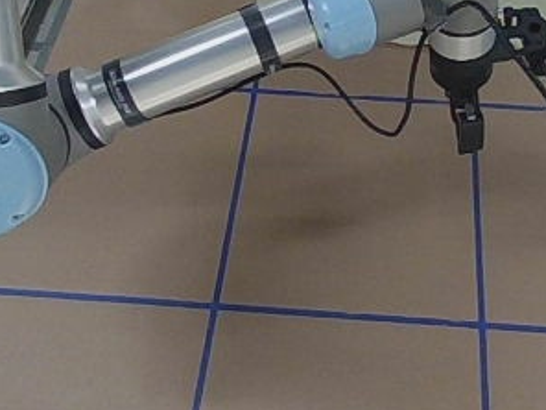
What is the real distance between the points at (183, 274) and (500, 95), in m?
0.637
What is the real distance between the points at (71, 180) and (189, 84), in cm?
51.4
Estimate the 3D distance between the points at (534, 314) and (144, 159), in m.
0.681
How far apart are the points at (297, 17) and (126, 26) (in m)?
0.706
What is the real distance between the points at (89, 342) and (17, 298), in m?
0.141
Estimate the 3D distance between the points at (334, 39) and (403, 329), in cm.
53.7
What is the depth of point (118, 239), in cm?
108.6
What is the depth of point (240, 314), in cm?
101.5
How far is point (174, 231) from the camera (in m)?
1.090
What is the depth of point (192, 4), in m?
1.380
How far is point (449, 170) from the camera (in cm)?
115.6
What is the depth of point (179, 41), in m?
0.755
